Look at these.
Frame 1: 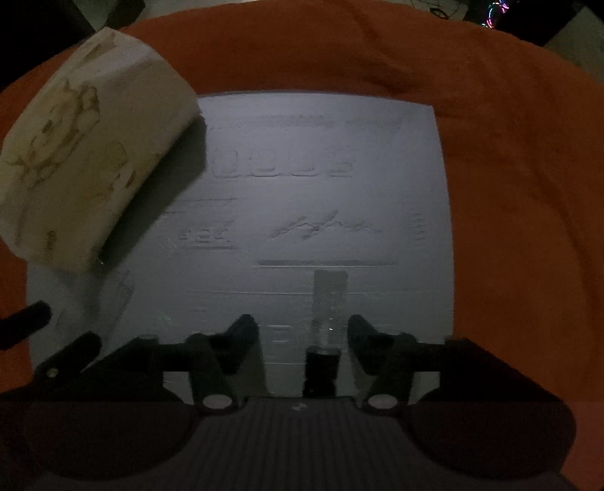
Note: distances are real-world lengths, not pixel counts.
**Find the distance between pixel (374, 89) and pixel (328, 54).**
60 millimeters

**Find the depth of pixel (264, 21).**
226 millimeters

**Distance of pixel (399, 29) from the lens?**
222 millimeters

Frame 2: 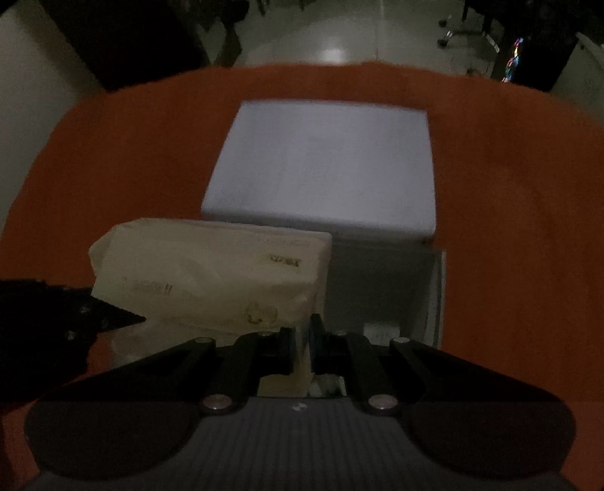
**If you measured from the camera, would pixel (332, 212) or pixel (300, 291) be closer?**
pixel (300, 291)

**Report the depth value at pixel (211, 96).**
499 millimeters

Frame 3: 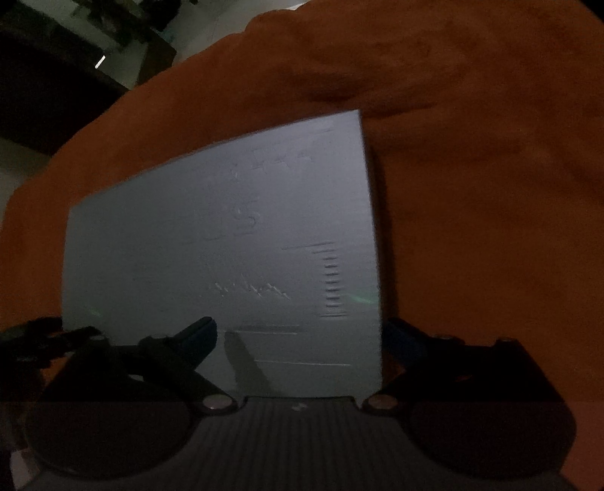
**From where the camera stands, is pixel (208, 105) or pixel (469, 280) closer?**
pixel (469, 280)

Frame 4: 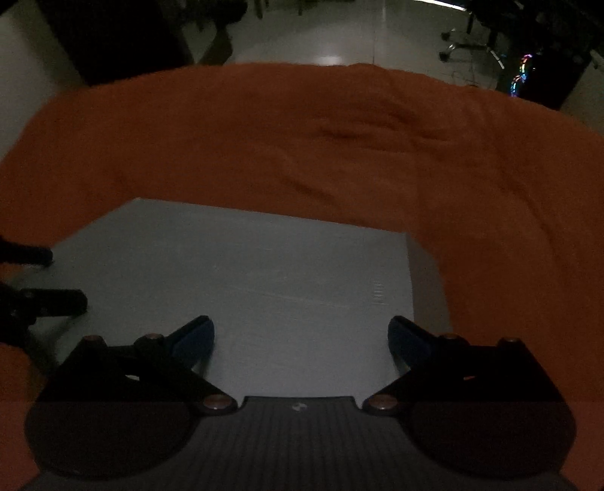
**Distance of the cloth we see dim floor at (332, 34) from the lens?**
1266 millimeters

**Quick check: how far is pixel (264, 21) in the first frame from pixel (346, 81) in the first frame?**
132 millimeters

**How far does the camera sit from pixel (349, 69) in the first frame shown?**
217 millimeters

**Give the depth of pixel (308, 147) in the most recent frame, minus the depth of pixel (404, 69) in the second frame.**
-94 millimeters

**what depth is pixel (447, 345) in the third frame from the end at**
379 millimeters

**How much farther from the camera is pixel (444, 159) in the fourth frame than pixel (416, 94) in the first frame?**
173 millimeters

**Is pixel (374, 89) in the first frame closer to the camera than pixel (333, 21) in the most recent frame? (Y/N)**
Y

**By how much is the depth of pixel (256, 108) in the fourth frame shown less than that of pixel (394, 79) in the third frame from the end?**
85 millimeters

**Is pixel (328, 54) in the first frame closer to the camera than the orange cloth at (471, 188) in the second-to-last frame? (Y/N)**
N

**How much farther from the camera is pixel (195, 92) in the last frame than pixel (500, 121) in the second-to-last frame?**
228 millimeters

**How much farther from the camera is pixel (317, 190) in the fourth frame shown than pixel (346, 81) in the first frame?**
148 millimeters

